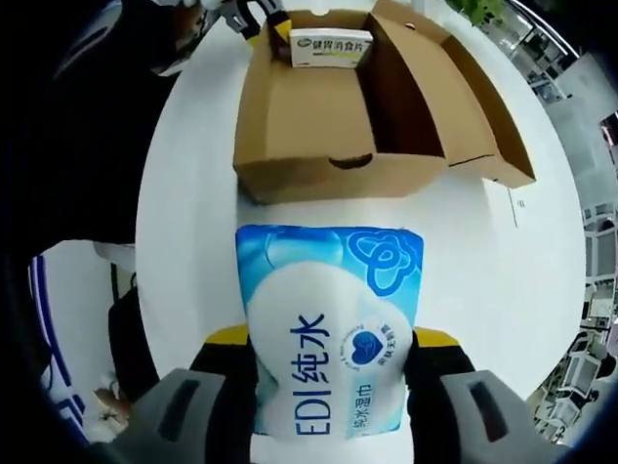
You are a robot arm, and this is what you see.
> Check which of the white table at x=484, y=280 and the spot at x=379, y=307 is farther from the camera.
The white table at x=484, y=280, I'd say.
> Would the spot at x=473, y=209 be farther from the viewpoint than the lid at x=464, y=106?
yep
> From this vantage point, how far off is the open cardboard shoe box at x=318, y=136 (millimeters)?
The open cardboard shoe box at x=318, y=136 sits about 222 mm away.
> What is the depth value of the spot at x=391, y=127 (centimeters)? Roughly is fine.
It's 19 cm away.
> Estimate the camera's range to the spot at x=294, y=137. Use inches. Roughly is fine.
9 in from the camera.
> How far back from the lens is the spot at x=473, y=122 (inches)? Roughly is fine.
Approximately 6 in.
